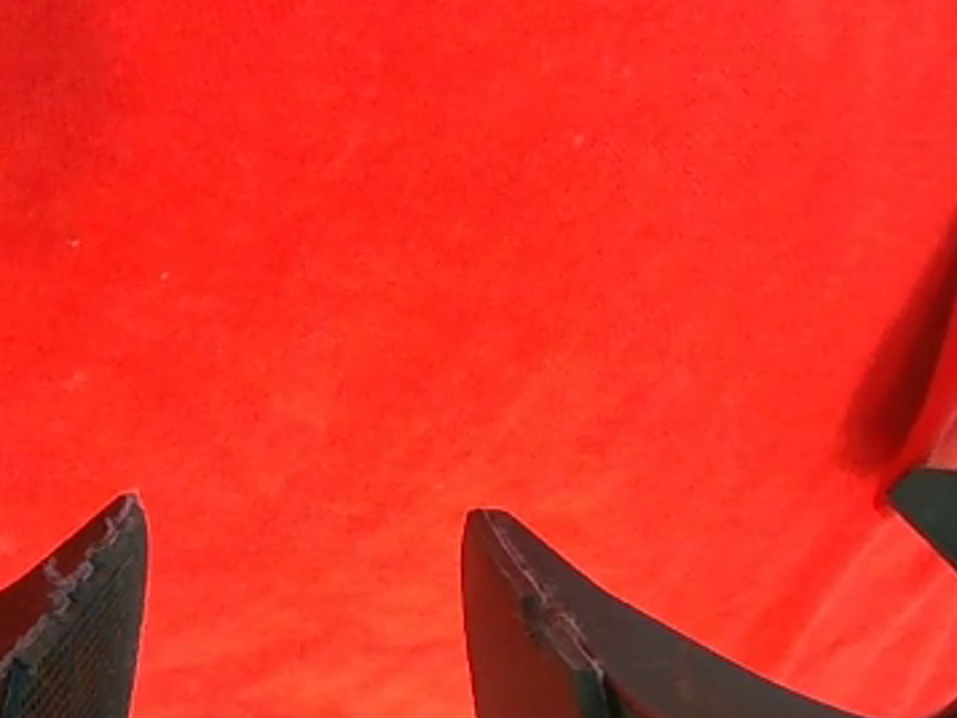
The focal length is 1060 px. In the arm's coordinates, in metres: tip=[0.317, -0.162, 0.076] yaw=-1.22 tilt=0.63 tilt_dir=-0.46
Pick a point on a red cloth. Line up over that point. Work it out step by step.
Red cloth: pixel (317, 146)
Where the gripper would land: (159, 360)
Error right in the picture ~ 0.033 m
Error up in the picture ~ 0.038 m
Picture right, in the arm's axes = (cos(yaw), sin(yaw)) = (cos(-1.22), sin(-1.22)) = (0.344, -0.939)
Picture up, in the arm's axes = (-sin(yaw), cos(yaw)) = (0.939, 0.344)
Move = error right * picture right + error up * picture up = 0.033 * (0.344, -0.939) + 0.038 * (0.939, 0.344) = (0.047, -0.018) m
Goal = tip + move = (0.317, -0.162) + (0.047, -0.018) = (0.364, -0.180) m
Length of the move = sqrt(0.047**2 + (-0.018)**2) = 0.050 m
Lined up already (within 0.02 m)? 0.050 >= 0.02, so no
